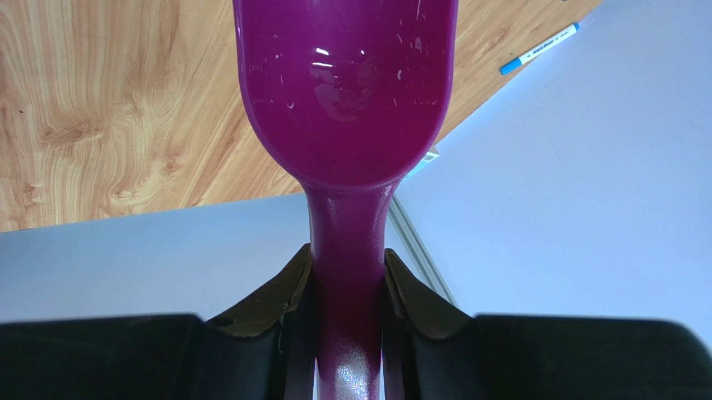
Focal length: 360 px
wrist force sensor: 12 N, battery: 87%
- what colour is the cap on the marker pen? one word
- Blue
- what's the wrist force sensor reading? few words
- 12 N
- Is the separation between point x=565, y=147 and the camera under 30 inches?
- yes
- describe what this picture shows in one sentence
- Two black gripper fingers hold a shiny purple scoop, with a wood-grain surface, pale blue-white areas and a marker pen behind it.
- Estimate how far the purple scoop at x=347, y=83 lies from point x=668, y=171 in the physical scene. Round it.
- About 24 inches, straight-line.
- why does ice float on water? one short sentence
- Ice is less dense than liquid water.
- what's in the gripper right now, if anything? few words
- a purple scoop
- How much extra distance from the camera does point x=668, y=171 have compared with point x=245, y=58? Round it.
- Roughly 17 inches.
